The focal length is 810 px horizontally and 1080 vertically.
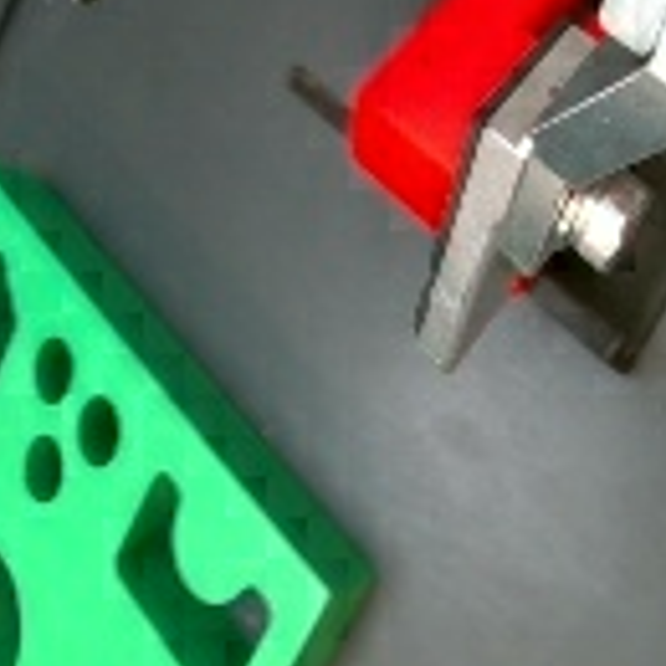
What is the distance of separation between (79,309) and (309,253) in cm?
9.9

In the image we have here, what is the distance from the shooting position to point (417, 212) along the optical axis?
0.837 ft

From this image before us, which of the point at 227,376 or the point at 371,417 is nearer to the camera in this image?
the point at 371,417

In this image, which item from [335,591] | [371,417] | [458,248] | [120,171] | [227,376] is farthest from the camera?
[120,171]

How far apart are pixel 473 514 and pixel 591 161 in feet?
0.730

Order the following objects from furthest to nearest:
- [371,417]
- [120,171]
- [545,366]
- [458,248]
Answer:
[120,171], [371,417], [545,366], [458,248]

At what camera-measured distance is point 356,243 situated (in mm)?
337

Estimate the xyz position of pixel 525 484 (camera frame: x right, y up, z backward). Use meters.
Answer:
(0.069, -0.041, -0.308)

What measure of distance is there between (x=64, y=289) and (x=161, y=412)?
0.210ft

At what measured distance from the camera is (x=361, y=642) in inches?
12.90

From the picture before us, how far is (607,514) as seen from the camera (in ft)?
0.979

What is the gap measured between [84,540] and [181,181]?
0.430 feet

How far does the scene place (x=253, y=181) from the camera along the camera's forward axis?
1.168 ft

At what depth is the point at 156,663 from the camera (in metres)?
0.304

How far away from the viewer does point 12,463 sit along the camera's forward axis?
33.5cm

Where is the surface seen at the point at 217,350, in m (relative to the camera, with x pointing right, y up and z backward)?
(-0.052, -0.006, -0.358)

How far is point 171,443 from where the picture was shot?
0.307m

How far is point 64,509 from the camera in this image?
324 millimetres

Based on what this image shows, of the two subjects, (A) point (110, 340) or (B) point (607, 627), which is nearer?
(B) point (607, 627)

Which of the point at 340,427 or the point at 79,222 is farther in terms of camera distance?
the point at 79,222

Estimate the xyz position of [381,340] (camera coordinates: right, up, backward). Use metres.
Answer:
(0.019, -0.002, -0.331)

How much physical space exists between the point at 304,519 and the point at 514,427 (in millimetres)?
82

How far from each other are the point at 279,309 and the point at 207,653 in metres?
0.110
